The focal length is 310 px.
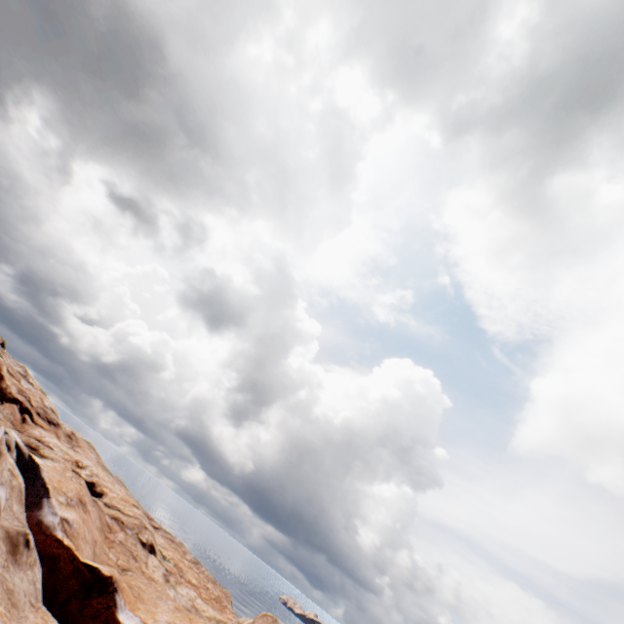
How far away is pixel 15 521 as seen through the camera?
17203 mm

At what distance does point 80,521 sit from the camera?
963 inches

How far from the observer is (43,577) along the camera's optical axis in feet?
67.4

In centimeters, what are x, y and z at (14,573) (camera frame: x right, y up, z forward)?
(-1465, -1287, 1534)

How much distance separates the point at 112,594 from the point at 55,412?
4872 centimetres

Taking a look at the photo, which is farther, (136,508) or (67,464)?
(136,508)

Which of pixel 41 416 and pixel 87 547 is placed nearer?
pixel 87 547

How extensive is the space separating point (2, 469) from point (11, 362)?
5021cm

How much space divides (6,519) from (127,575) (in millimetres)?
15349

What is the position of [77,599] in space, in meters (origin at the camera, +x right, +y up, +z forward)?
(-15.29, -18.72, 20.34)

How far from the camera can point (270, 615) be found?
39094 mm

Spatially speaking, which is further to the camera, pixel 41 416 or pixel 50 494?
pixel 41 416

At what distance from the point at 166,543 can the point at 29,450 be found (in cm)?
3541

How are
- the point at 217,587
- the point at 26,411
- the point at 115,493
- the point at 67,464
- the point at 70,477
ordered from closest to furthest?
the point at 70,477
the point at 67,464
the point at 115,493
the point at 26,411
the point at 217,587

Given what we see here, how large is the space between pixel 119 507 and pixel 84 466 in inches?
342

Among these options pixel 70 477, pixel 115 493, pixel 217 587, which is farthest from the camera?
pixel 217 587

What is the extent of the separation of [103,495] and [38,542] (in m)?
16.4

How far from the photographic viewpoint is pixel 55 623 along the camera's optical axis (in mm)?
15859

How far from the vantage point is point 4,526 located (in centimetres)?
1614

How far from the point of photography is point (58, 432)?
46.0m

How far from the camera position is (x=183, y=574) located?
4628cm

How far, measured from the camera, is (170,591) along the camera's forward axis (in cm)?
3028

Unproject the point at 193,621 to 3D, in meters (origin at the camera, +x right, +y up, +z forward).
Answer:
(-9.97, -26.06, 26.27)
